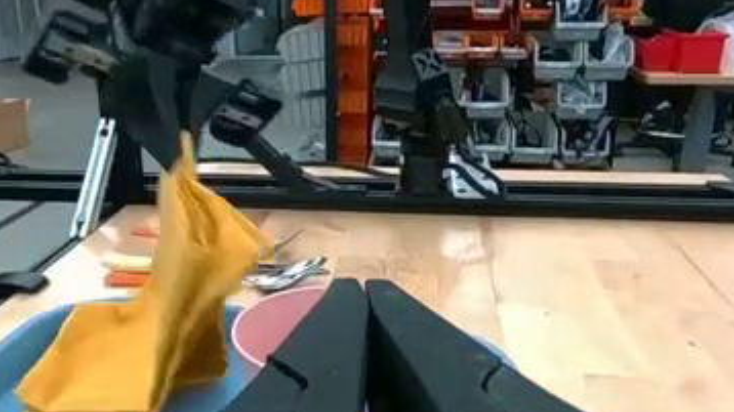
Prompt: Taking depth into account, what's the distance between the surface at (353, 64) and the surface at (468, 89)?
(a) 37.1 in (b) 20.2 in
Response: (b)

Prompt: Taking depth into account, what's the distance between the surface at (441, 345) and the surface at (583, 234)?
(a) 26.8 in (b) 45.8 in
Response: (a)

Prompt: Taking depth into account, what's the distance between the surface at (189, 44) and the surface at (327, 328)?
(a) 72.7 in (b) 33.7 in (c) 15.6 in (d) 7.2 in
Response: (c)

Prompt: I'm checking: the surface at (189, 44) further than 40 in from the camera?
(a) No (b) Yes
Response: (a)

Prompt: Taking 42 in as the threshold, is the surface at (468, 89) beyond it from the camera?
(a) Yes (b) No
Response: (a)

